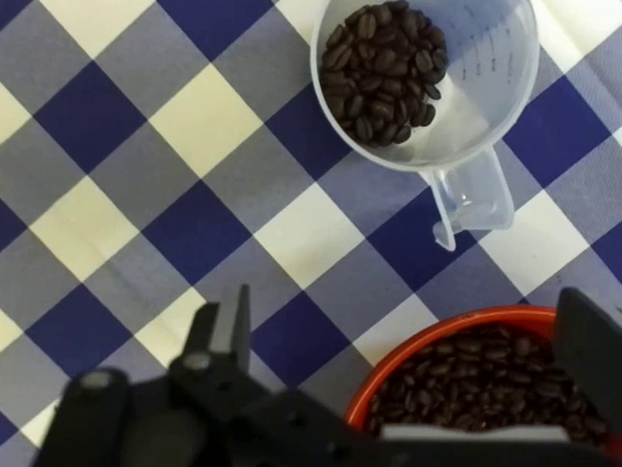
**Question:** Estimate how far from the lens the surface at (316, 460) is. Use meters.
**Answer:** Somewhere near 0.083 m.

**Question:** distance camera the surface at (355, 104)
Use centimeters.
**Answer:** Roughly 26.3 cm from the viewpoint.

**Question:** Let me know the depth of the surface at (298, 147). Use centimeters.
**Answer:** Roughly 28.8 cm from the viewpoint.

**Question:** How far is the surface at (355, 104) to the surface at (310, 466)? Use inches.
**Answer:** Around 8.1 in, point to point.

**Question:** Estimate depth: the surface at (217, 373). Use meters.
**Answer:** Roughly 0.111 m from the viewpoint.

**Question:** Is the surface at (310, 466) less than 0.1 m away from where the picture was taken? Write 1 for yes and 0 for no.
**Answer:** 1

